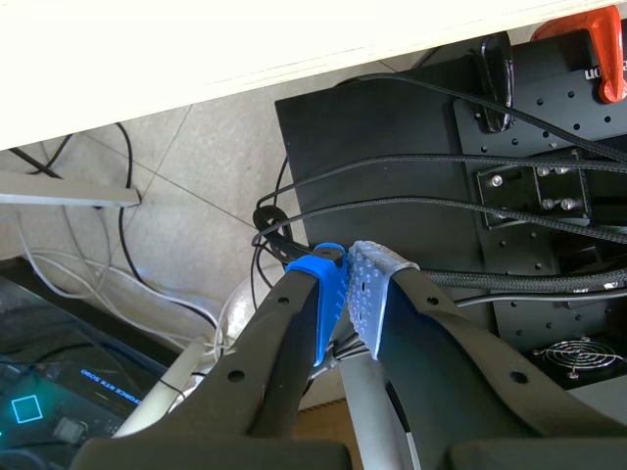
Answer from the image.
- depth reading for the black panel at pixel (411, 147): 353 mm
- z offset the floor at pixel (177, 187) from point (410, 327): 770 mm
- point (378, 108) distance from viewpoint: 348 mm
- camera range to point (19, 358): 689 mm
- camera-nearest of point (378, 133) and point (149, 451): point (149, 451)
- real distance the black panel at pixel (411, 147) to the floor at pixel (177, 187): 643 mm
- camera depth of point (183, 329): 881 mm
